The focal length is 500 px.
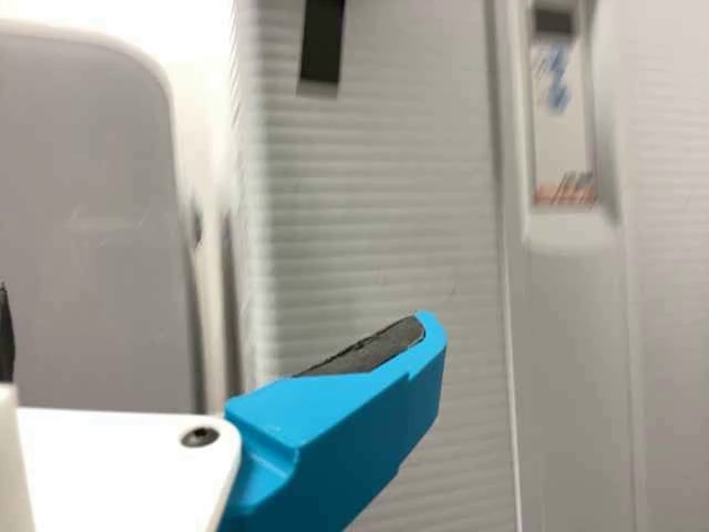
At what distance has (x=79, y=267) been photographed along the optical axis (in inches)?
8.68

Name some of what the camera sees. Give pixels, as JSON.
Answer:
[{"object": "ribbed door", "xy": [377, 223]}, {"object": "black strip", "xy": [321, 42]}]
